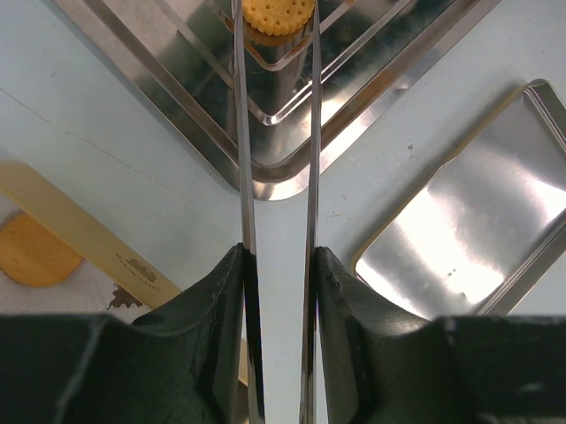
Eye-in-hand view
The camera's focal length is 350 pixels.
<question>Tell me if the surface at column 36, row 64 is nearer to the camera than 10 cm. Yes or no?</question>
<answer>no</answer>
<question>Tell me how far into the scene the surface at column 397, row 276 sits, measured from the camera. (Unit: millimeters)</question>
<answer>245 mm</answer>
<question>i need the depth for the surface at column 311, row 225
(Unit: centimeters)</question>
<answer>22.7 cm</answer>
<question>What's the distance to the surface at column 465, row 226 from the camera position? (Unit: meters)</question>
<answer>0.252 m</answer>
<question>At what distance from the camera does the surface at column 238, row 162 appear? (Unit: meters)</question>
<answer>0.211 m</answer>
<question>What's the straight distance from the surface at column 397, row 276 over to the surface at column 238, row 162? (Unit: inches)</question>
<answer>5.4 in</answer>
